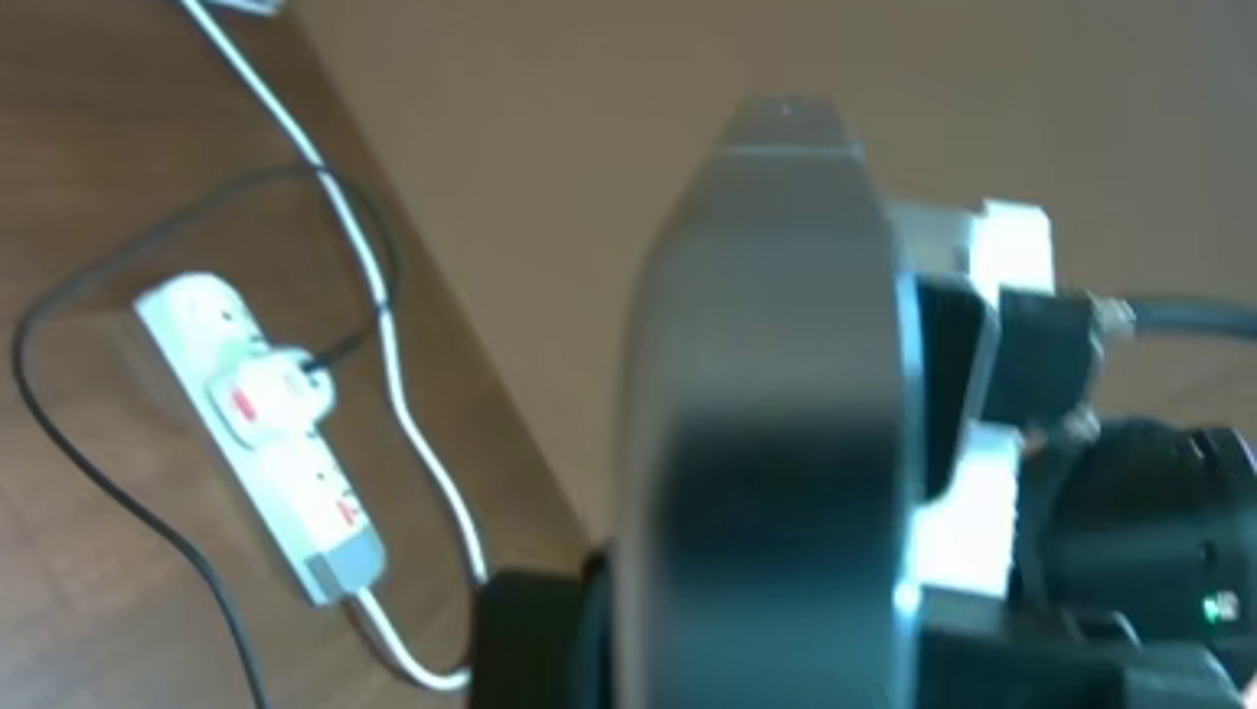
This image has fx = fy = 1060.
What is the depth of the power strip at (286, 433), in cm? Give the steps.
Physical size ≈ 20.1 cm
Opposite edges: (192, 276), (374, 579)
Size in pixels = √((374 − 192)² + (579 − 276)²) = 353 px
Distance from the camera = focal length × physical size ÷ size in pixels = 1060 × 20.1 ÷ 353 = 60.4 cm
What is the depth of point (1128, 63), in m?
0.755
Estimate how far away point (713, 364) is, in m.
0.054
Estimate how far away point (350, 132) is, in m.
0.849
